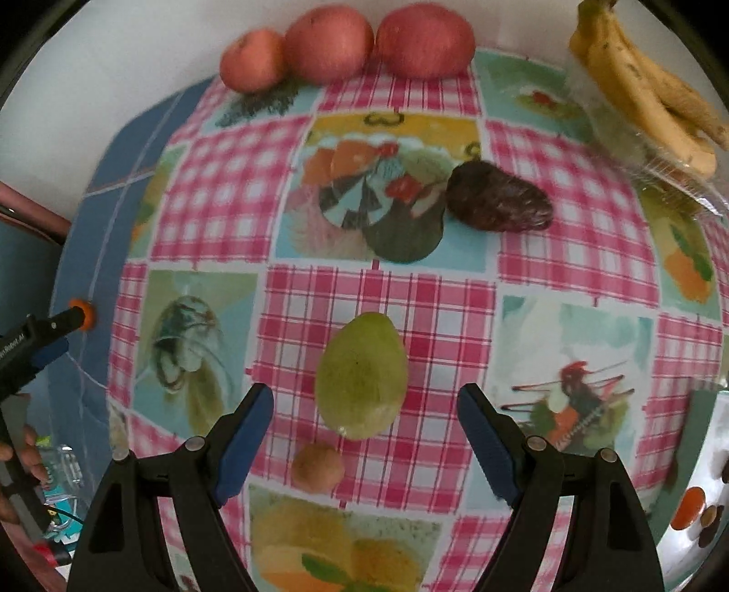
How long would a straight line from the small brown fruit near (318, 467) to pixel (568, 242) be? 173 mm
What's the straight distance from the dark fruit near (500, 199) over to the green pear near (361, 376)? 94 mm
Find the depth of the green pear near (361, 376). 102 mm
